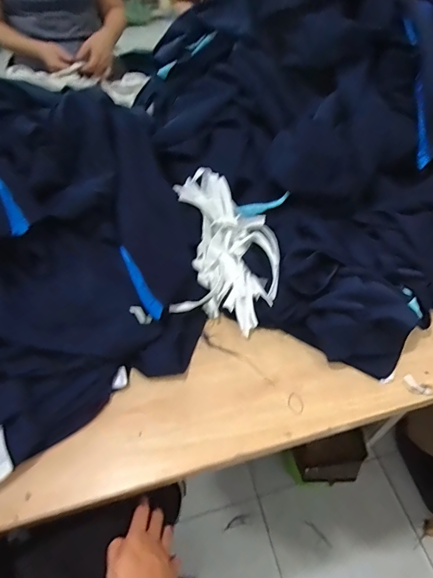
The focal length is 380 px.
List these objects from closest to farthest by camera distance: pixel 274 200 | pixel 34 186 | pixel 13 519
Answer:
pixel 13 519 < pixel 34 186 < pixel 274 200

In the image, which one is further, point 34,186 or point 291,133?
point 291,133

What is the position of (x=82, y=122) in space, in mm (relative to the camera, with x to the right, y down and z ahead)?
(-215, -269, 597)

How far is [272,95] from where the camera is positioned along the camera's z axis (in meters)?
0.641

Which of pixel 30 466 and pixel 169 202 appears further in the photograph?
pixel 169 202

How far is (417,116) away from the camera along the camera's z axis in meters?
0.609

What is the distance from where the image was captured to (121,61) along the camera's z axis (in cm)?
159.4

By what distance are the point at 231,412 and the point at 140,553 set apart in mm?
183

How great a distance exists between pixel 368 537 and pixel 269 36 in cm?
126.6

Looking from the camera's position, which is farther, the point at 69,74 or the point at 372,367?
the point at 69,74

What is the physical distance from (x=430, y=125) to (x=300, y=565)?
1149 mm

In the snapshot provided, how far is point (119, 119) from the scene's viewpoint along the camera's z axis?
2.044ft

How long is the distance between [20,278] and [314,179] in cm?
45.6

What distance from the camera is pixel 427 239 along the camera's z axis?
61.1cm

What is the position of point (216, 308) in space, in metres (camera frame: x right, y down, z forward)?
(0.001, 0.030, 0.611)

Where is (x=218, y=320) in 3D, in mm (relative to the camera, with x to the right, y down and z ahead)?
(5, 50, 621)

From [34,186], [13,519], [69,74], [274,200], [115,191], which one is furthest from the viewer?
[69,74]

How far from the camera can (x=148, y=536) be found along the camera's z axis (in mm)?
492

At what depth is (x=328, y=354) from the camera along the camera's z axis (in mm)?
562

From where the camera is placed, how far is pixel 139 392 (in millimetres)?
548

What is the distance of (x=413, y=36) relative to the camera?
1.872 feet

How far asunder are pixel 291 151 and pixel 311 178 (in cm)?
5.4

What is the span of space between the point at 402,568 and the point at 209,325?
0.958 meters
